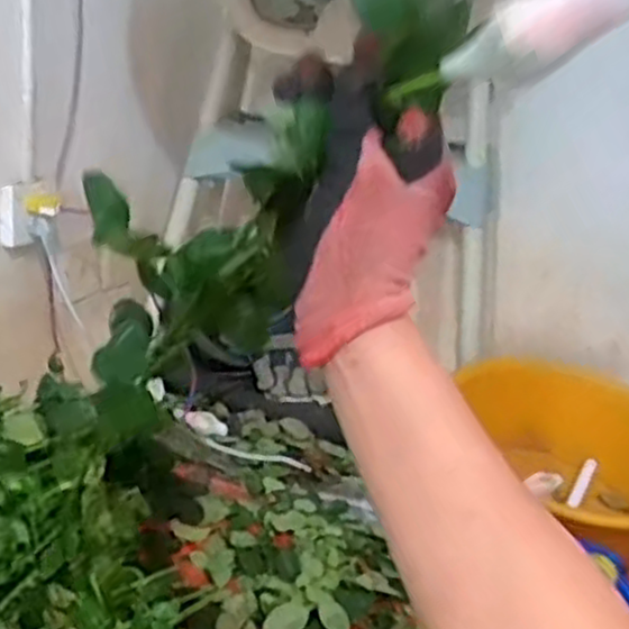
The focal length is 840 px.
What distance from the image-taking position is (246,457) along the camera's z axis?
128.5 cm

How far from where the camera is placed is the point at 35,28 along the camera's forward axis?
111.6 cm

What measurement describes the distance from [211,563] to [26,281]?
49.1 centimetres

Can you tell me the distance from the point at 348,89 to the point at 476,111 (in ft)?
2.932

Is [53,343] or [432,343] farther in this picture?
[432,343]

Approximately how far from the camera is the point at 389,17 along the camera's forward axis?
1.239 feet

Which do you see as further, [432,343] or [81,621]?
[432,343]

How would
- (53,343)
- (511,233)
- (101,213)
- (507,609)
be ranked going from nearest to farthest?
(507,609), (101,213), (53,343), (511,233)

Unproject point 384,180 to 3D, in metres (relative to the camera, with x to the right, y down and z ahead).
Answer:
(0.032, -0.061, 0.385)

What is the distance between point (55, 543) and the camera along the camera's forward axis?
80.5cm

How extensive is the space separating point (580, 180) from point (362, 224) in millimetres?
1094

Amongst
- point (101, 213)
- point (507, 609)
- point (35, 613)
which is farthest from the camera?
point (35, 613)

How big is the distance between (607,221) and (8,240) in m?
0.922

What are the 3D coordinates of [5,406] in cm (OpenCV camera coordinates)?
(-37.3, 11.0, 100.3)

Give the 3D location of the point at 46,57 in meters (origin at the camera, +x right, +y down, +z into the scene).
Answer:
(-0.369, -0.354, 1.136)

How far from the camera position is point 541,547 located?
36.9cm

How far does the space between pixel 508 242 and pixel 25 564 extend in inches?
39.65

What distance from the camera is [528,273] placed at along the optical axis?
151.3 cm

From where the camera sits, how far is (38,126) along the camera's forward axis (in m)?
1.157

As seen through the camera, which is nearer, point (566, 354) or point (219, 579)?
point (219, 579)

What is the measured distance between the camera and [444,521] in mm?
372

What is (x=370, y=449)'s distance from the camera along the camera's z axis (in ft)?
1.274

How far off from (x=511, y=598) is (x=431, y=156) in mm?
198
